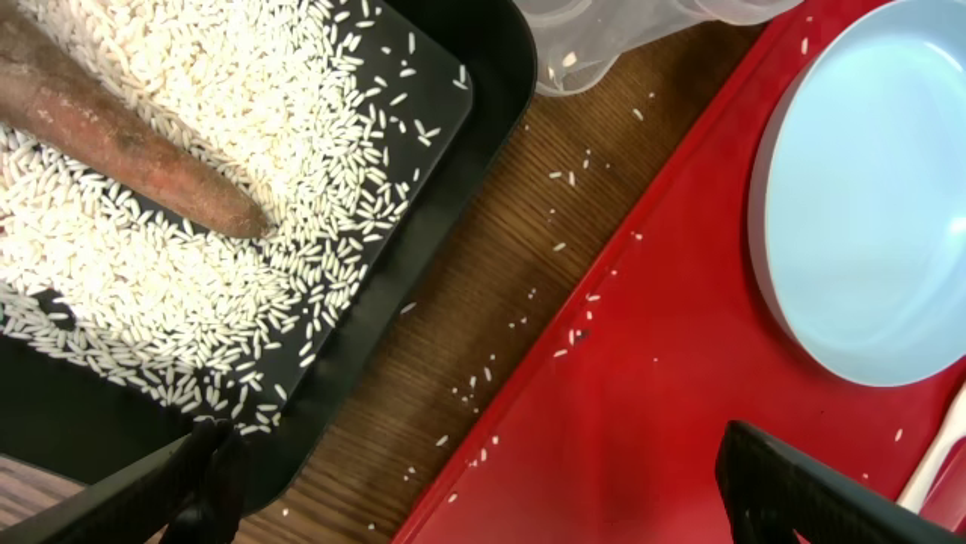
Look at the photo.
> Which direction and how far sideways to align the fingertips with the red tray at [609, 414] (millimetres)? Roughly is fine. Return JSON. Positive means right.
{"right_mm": 59}
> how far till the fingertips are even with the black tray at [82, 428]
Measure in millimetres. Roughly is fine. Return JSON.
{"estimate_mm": 45}
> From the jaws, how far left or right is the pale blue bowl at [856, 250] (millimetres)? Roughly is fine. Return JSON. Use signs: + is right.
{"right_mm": 195}
